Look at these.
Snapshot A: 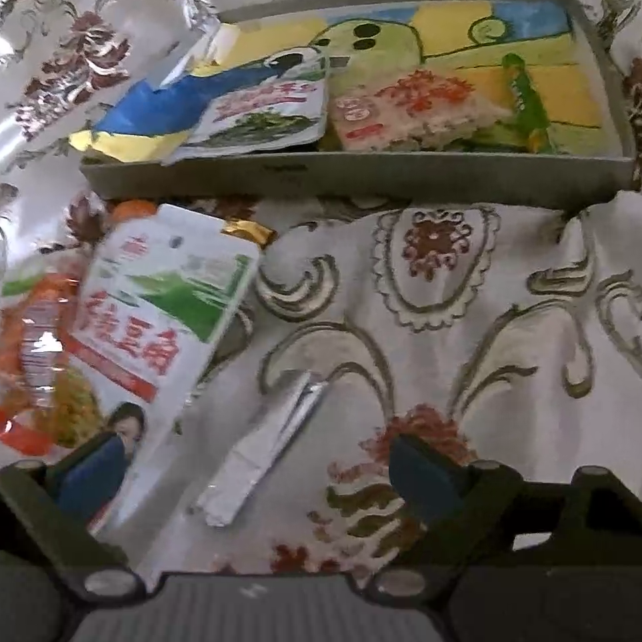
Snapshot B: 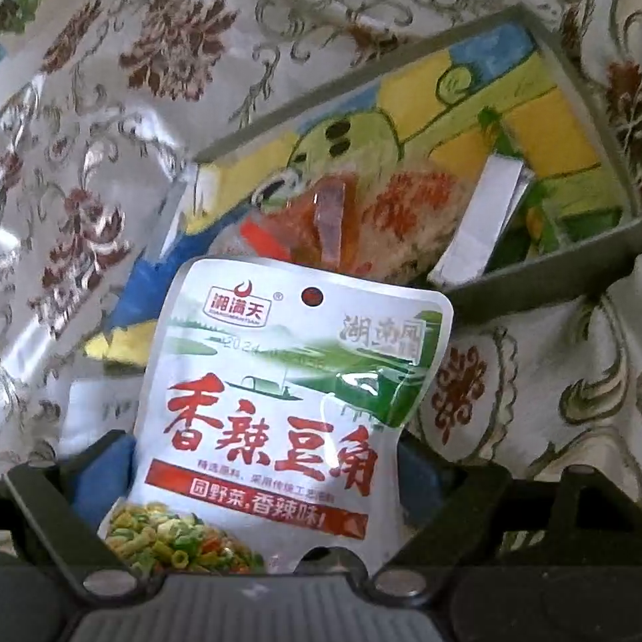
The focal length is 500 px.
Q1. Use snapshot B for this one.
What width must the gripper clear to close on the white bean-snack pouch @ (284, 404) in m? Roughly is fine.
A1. Approx. 0.07 metres

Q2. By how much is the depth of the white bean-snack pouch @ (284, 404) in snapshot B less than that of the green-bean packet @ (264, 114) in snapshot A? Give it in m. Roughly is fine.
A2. 0.16 metres

